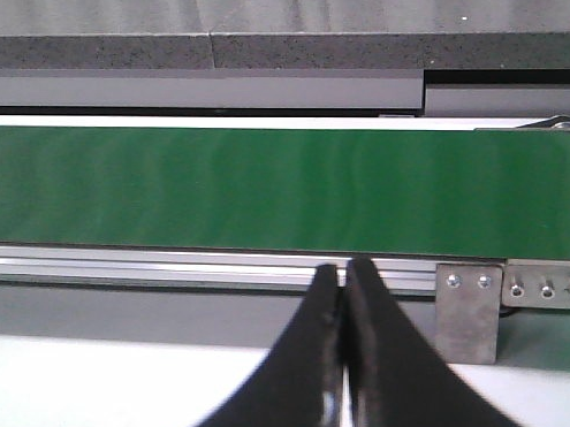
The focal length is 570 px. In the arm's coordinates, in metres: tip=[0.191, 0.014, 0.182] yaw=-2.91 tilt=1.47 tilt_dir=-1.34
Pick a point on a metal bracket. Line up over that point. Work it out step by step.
Metal bracket: at (470, 312)
Spot straight below the gripper: below the image
Offset right in the image ~ 0.062 m
Offset up in the image ~ 0.142 m
Image right, in the arm's axes = (cos(yaw), sin(yaw)) = (cos(-2.91), sin(-2.91)) = (-0.973, -0.230)
Image up, in the arm's axes = (-sin(yaw), cos(yaw)) = (0.230, -0.973)
Move = offset right * image right + offset up * image up = 0.062 * (-0.973, -0.230) + 0.142 * (0.230, -0.973) = (-0.028, -0.152) m
New position = tip + move = (0.191, 0.014) + (-0.028, -0.152) = (0.163, -0.138) m
Length of the move = sqrt((-0.028)**2 + (-0.152)**2) = 0.155 m
Lined up before moving (within 0.02 m)? 0.155 >= 0.02, so no
